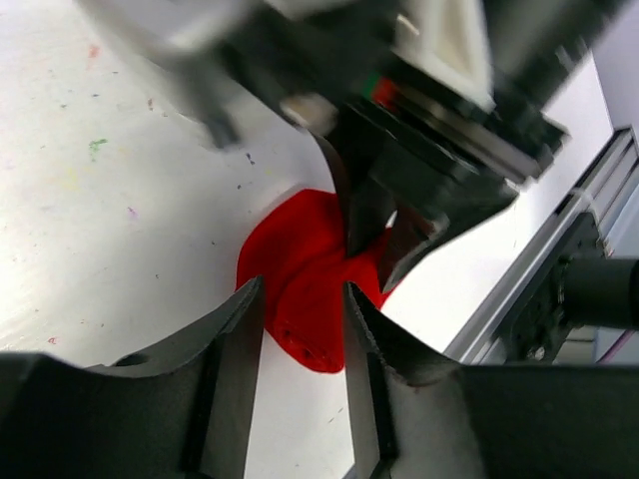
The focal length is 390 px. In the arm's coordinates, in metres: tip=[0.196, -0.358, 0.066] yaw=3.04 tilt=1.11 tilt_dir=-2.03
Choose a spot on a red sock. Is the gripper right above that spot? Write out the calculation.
Red sock: pixel (294, 248)
Where the gripper would land: (242, 287)
Error right in the image ≈ 0.021 m
Error up in the image ≈ 0.019 m
Image right, in the arm's axes = (cos(yaw), sin(yaw)) = (cos(3.04), sin(3.04)) = (-0.995, 0.101)
Image up, in the arm's axes = (-sin(yaw), cos(yaw)) = (-0.101, -0.995)
Move = error right * image right + error up * image up = 0.021 * (-0.995, 0.101) + 0.019 * (-0.101, -0.995) = (-0.023, -0.017) m
New position = tip + move = (0.196, -0.358) + (-0.023, -0.017) = (0.173, -0.375) m
Length of the move = sqrt((-0.023)^2 + (-0.017)^2) = 0.029 m
Lined up (within 0.02 m)? 0.029 >= 0.02, so no
